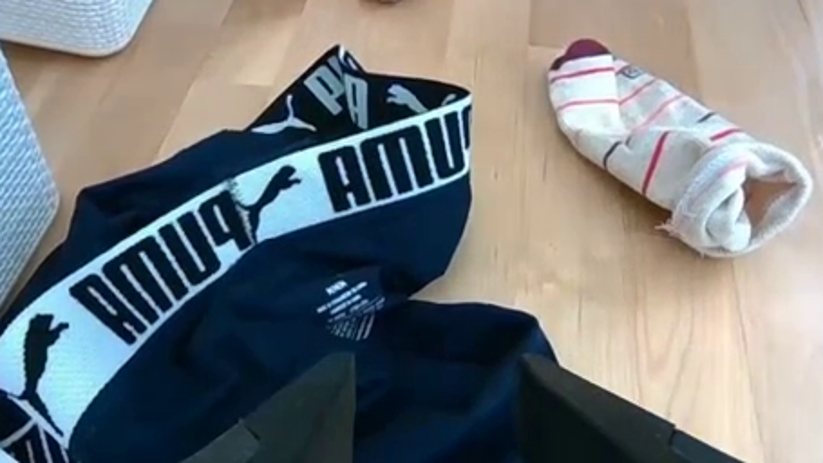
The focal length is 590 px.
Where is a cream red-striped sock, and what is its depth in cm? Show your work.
Location: (677, 140)
Edge pixels: (548, 88), (785, 226)
Apparent span = √((785 − 548)² + (226 − 88)²) = 274 px
Actual span ≈ 12.6 cm
Distance = focal length × actual span / apparent span = 590 × 12.6 / 274 = 27.1 cm
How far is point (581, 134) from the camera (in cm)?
28.3
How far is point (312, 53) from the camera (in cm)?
34.1
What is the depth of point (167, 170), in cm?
22.8
